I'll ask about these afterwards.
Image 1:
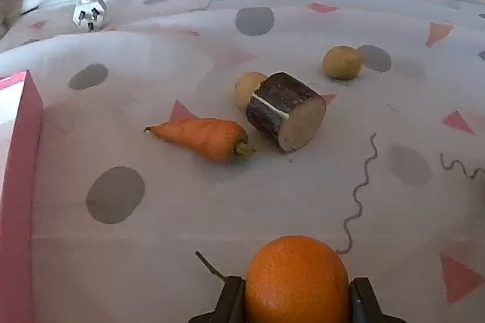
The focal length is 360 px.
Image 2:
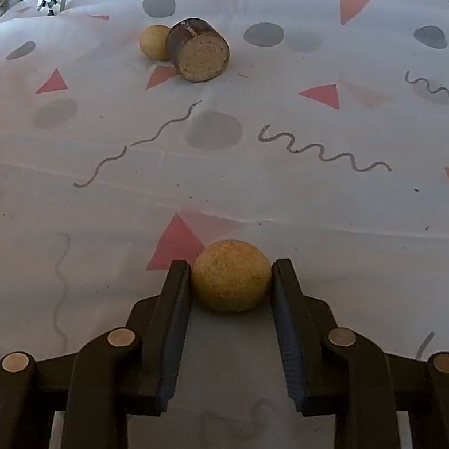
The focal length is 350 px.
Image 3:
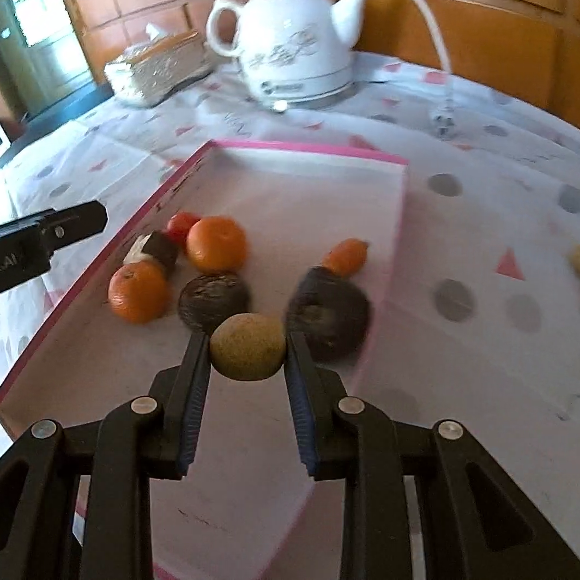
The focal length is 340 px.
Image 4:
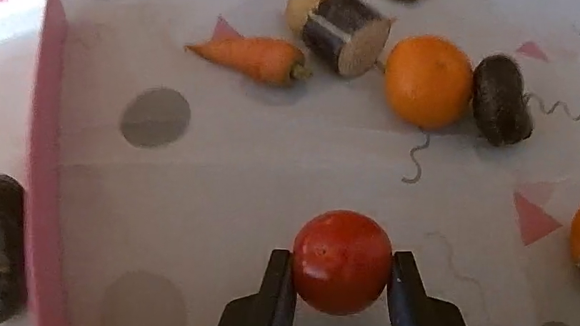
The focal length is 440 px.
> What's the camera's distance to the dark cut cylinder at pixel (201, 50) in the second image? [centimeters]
19.8 cm
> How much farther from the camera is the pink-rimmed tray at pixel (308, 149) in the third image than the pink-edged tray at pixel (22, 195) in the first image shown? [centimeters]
14.7 cm
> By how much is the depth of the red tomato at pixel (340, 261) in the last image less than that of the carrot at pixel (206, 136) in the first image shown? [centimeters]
5.6 cm
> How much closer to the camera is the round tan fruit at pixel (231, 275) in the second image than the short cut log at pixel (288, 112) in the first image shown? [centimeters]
5.8 cm
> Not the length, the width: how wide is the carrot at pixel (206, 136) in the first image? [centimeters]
1.9 cm
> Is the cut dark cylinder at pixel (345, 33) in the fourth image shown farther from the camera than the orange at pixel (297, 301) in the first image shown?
yep
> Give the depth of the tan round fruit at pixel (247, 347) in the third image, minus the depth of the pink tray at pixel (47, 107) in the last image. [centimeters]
-3.9 cm
